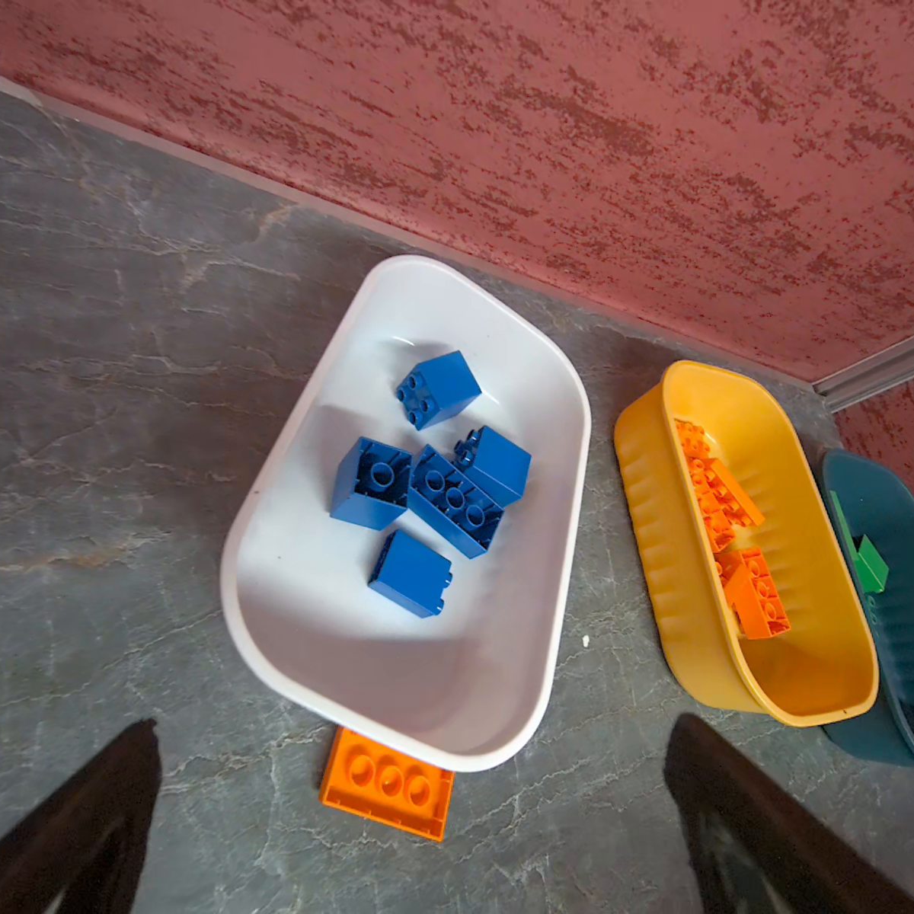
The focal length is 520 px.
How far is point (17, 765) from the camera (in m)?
0.203
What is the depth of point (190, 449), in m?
0.277
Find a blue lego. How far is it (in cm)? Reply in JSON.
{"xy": [437, 388], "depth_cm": 32.4}
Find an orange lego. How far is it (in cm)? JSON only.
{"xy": [381, 785], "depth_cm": 25.1}
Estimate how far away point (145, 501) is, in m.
0.258
